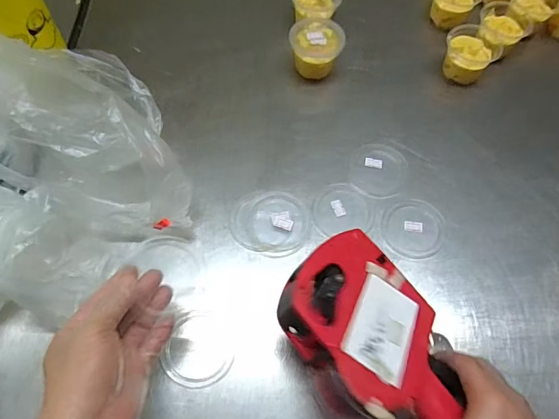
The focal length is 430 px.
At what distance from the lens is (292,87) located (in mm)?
621

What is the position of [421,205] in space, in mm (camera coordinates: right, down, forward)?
(169, -5, 515)

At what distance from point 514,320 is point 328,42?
414 mm

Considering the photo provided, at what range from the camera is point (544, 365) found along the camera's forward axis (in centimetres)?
43.4

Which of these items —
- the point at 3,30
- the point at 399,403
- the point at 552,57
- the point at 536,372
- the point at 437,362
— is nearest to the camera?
the point at 399,403

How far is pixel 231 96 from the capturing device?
609mm

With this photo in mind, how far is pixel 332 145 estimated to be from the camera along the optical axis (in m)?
0.563

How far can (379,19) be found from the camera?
0.788 m

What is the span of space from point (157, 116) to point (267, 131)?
142 millimetres

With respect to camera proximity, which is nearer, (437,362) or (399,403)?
(399,403)

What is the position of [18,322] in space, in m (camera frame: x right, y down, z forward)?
(-0.270, 0.117, 0.446)

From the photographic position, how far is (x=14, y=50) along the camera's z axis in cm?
41.0

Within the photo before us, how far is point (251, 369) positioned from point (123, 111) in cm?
28.0

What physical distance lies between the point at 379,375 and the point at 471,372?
85 millimetres

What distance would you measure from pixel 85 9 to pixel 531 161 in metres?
0.688

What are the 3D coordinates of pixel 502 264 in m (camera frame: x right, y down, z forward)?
(0.250, 0.062, 0.486)

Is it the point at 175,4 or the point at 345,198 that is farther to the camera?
the point at 175,4

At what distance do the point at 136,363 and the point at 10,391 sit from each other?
0.159m

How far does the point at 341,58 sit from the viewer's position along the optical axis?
2.059ft

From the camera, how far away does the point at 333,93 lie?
0.614 meters

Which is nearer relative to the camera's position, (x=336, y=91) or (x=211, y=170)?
(x=211, y=170)

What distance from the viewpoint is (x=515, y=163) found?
1.865ft

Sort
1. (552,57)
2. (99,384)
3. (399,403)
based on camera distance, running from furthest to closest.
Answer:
(552,57) → (399,403) → (99,384)
